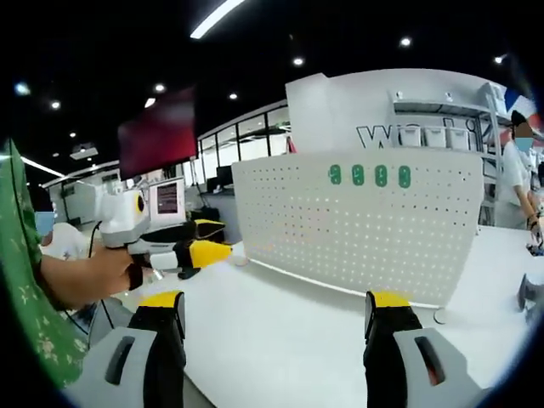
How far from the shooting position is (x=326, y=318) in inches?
14.12

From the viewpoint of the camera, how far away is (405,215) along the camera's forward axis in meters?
0.299

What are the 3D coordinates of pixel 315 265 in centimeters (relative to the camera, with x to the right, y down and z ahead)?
(11.6, 15.7, 48.4)

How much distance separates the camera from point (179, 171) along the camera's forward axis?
5123 mm

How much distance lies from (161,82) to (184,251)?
344.2 cm

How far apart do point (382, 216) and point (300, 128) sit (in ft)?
8.945

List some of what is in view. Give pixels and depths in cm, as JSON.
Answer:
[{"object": "board", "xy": [357, 225], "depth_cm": 37.9}]

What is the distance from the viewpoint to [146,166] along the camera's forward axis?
0.705 metres

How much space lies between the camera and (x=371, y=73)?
72.36 inches

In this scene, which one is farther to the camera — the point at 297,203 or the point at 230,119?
the point at 230,119

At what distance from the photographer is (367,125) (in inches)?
86.17

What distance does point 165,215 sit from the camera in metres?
0.854

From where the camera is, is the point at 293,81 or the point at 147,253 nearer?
the point at 147,253

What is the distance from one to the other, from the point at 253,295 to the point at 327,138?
2.605 m

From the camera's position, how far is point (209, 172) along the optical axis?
5.268 m

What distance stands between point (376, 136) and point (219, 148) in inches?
170.12

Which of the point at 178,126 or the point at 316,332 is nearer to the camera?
the point at 316,332

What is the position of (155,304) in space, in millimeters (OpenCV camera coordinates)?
(-67, 54, 75)
